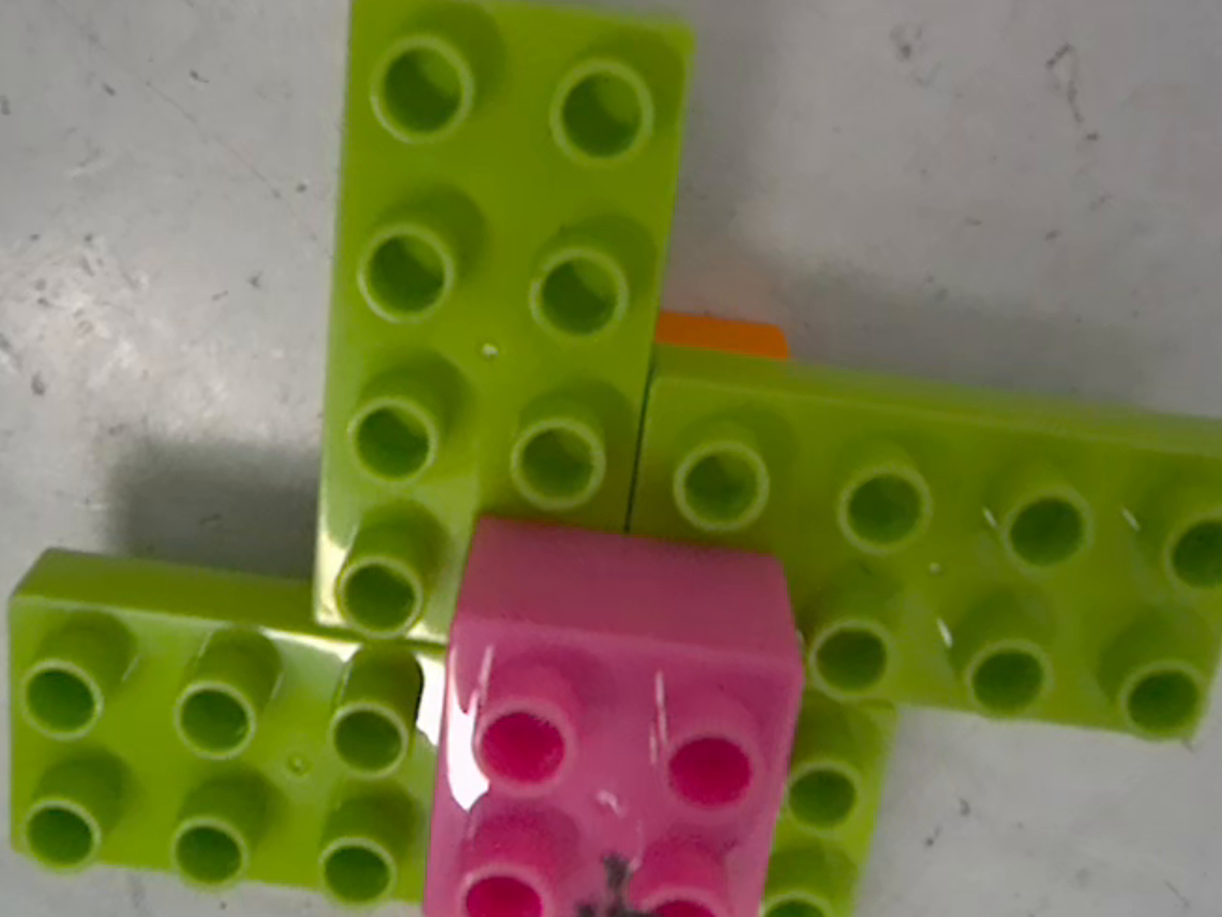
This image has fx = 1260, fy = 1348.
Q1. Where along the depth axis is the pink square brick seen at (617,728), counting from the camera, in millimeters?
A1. Around 113 millimeters

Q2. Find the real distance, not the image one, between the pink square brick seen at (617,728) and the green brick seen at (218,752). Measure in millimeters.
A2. Around 45 millimeters

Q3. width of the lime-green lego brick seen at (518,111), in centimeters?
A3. Around 3.0 centimeters

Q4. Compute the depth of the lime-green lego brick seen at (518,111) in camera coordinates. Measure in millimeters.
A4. Around 114 millimeters

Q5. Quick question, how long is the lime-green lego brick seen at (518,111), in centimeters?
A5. Around 4.8 centimeters

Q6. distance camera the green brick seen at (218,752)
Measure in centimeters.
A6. Around 13.0 centimeters

